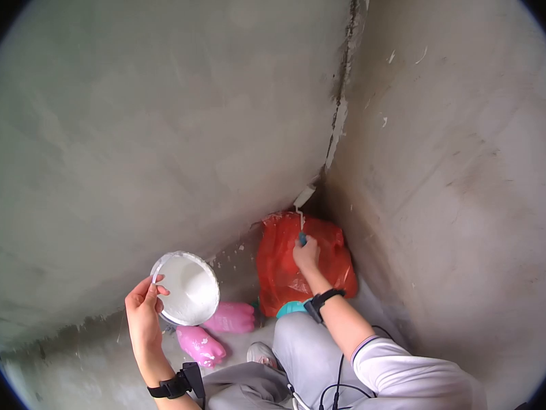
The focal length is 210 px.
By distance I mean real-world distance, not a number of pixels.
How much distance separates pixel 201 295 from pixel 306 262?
320 millimetres

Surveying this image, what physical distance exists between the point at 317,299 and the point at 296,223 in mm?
359

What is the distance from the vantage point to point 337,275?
0.712 metres

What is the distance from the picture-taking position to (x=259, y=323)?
74.7 cm

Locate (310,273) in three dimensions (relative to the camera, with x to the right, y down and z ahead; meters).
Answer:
(0.096, 0.176, 0.510)

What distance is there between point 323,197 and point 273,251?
290 mm

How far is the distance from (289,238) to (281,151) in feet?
1.172

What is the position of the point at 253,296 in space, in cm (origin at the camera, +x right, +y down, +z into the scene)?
(-8.3, 39.0, 83.2)

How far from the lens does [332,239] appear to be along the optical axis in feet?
2.350

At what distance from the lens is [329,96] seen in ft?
1.429

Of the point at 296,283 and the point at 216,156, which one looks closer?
the point at 216,156

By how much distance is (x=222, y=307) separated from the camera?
2.313 feet

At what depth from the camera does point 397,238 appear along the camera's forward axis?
0.492m

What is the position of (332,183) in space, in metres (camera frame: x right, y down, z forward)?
(0.209, -0.076, 0.708)

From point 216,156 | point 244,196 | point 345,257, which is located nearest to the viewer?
point 216,156

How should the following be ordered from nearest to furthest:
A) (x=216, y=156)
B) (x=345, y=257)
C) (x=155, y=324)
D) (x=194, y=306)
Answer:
(x=155, y=324) < (x=216, y=156) < (x=194, y=306) < (x=345, y=257)

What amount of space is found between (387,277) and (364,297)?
0.238 meters

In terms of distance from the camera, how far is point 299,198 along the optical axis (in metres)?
0.794

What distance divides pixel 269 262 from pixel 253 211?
0.686ft

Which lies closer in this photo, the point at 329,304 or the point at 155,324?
the point at 155,324

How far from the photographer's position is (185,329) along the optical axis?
69.4 cm

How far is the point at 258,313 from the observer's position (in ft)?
2.529

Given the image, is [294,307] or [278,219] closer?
[294,307]
